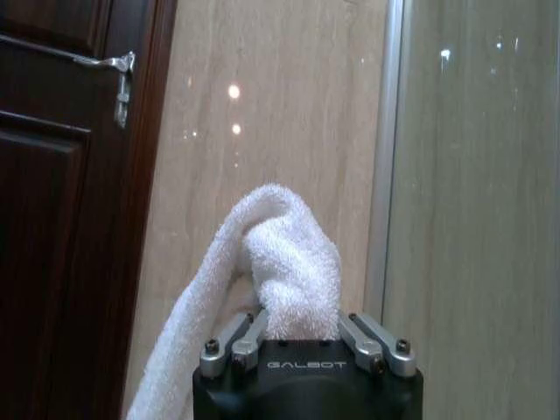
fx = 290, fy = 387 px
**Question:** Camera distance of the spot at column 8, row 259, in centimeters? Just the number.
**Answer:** 62.7

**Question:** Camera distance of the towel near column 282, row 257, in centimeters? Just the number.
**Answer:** 17.7

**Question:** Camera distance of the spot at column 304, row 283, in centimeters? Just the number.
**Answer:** 17.0

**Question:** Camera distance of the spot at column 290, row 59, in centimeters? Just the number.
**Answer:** 64.8

